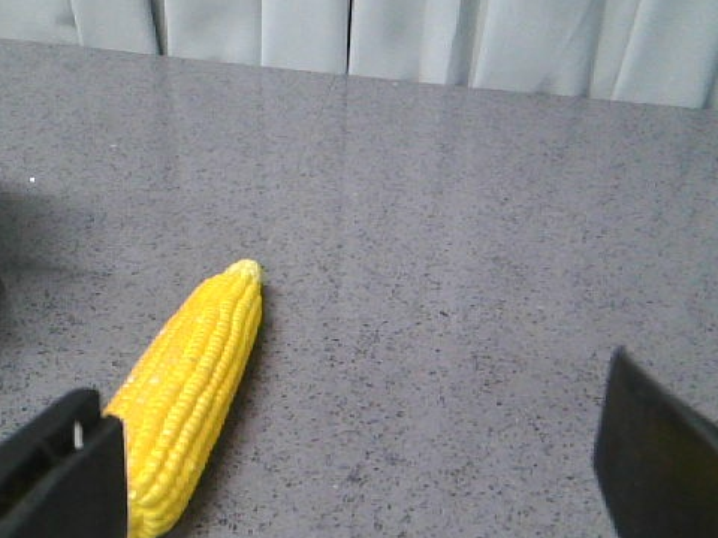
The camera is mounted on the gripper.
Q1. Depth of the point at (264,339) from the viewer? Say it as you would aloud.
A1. Forty-three centimetres.

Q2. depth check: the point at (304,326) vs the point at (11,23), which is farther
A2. The point at (11,23).

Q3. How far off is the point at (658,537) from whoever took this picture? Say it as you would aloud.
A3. Ten centimetres.

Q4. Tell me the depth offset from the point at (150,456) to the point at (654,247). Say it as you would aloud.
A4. Twenty-three centimetres.

